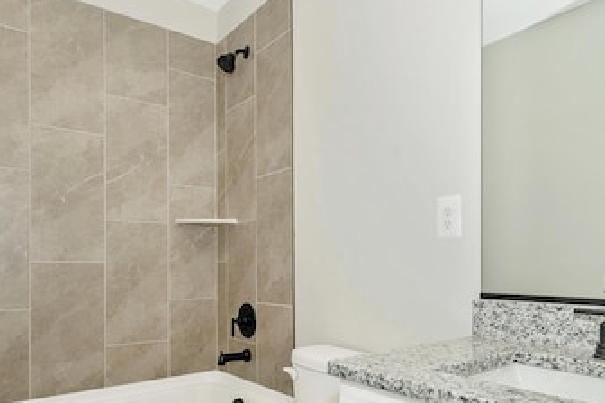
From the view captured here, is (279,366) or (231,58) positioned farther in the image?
(231,58)

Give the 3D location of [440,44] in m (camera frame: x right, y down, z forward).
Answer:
(0.42, -0.46, 1.48)

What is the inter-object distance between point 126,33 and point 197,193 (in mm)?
820

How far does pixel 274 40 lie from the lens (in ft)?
7.48

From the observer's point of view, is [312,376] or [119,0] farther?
[119,0]

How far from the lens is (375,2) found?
173 centimetres

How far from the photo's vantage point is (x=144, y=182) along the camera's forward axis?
2420mm

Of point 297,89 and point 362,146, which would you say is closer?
point 362,146

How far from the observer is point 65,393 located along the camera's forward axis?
206cm

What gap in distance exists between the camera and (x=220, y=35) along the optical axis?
276 cm

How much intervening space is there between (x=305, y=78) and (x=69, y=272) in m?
1.36

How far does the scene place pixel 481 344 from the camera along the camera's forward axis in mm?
1108

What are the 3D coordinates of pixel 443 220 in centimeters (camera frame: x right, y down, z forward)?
(43, 6, 139)

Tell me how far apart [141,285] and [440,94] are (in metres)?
1.68

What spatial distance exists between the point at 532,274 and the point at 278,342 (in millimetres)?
1227

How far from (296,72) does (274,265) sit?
0.84 metres

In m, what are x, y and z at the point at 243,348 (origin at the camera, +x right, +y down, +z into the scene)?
(-0.29, 0.75, 2.31)

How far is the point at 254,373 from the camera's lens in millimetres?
2201

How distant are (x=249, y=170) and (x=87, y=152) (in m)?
0.74

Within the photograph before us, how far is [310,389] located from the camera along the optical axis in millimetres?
1590

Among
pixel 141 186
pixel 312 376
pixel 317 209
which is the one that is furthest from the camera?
pixel 141 186

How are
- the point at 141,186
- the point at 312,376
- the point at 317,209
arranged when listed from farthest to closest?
the point at 141,186 > the point at 317,209 > the point at 312,376

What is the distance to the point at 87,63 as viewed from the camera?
235cm
